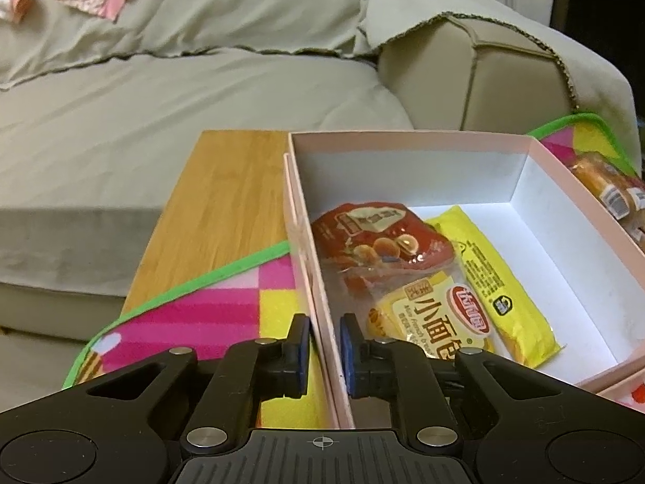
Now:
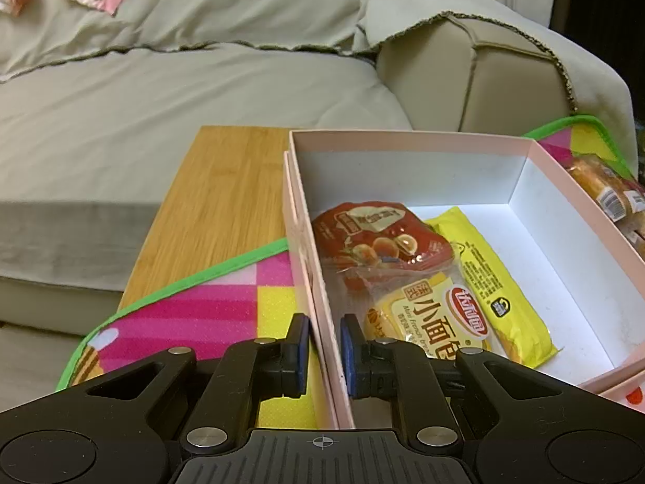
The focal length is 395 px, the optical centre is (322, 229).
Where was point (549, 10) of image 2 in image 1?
[549, 9]
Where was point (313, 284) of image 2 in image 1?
[312, 285]
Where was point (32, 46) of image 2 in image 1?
[34, 53]
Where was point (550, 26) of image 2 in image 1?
[551, 25]
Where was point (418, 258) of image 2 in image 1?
[419, 257]
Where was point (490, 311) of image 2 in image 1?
[492, 309]
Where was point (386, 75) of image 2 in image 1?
[388, 76]
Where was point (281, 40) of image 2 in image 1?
[283, 44]
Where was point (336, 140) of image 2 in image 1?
[336, 142]
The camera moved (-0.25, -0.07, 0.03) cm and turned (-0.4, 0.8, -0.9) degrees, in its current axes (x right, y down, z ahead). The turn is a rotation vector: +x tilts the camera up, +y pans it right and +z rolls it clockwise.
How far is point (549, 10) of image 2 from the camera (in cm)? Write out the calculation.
In image 1: (549, 9)
Lens distortion: too large to triangulate
Estimated depth: about 61.8 cm
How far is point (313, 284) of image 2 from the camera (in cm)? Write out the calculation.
In image 1: (312, 285)
Lens distortion: small
Without the rotation = (312, 285) rotated by (0.4, -0.8, 0.9) degrees = (306, 282)
Parallax in x = 306 - 313 = -7 px, too small to triangulate
Estimated depth: about 16.3 cm
